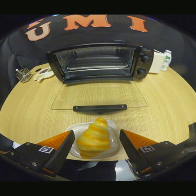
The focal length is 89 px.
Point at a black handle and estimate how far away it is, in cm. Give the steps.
Location: (99, 108)
Edges: (72, 109), (127, 108)
Apparent size = sqrt((127 - 72)**2 + (109 - 108)**2) = 55 px
Real size ~ 15.6 cm
Distance from the camera = focal length * real size / apparent size = 89 * 15.6 / 55 = 25.2 cm
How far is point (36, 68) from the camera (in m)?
0.66
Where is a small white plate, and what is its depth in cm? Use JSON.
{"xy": [114, 141], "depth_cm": 21.7}
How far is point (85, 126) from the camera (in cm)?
25.8
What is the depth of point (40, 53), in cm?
72.5
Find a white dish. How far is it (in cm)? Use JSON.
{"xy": [43, 74], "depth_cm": 49.6}
